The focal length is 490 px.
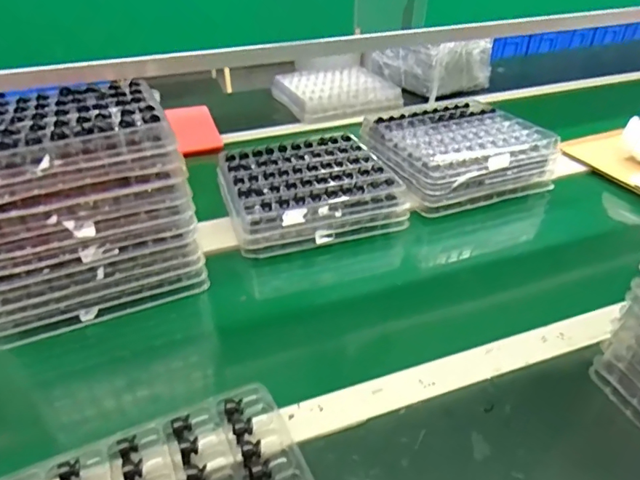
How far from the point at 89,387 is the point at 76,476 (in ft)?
0.895

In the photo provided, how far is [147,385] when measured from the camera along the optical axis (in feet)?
2.347

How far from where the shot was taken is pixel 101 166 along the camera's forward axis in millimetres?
528

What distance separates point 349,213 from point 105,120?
0.349 metres

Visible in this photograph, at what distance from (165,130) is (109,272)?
18.6 cm

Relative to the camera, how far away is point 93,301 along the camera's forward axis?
59.6 cm

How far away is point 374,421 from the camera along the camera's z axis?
472 mm

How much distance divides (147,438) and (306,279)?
366mm

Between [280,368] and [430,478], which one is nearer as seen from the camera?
[430,478]

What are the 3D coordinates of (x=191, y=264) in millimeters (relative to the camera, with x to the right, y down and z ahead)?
(-166, 32, 631)

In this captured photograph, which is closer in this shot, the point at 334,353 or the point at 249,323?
the point at 249,323

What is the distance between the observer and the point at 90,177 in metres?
0.527

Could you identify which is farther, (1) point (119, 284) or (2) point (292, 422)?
(1) point (119, 284)

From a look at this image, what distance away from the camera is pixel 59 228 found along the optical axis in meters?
0.535

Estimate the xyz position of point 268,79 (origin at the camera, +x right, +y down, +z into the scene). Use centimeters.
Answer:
(-13.3, -41.6, 126.5)

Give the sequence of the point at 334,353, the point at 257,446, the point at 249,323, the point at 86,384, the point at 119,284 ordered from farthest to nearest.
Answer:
the point at 334,353 > the point at 249,323 > the point at 86,384 > the point at 119,284 > the point at 257,446

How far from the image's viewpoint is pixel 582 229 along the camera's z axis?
950 millimetres

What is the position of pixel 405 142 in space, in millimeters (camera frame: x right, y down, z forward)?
(150, -172, 858)

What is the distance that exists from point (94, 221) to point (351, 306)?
435mm

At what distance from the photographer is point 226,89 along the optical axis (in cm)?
120.7

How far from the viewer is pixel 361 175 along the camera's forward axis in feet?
2.581

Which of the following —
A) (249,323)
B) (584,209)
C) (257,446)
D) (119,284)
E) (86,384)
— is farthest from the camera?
(584,209)

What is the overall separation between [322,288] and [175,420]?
0.373 m
